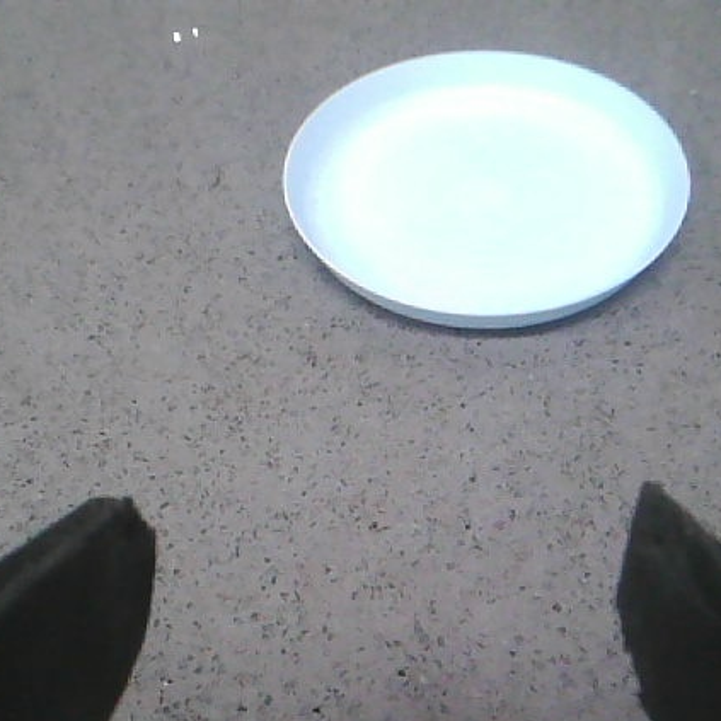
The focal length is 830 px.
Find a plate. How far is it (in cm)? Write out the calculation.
Position in the image: (479, 188)
Endpoints: (285, 190), (689, 190)
Apparent size = 689 - 285 = 404 px
Physical size ~ 18.1 cm
Distance from the camera = focal length * physical size / apparent size = 830 * 18.1 / 404 = 37.2 cm
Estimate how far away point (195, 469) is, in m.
0.317
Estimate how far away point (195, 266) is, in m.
0.382
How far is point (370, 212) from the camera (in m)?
0.399
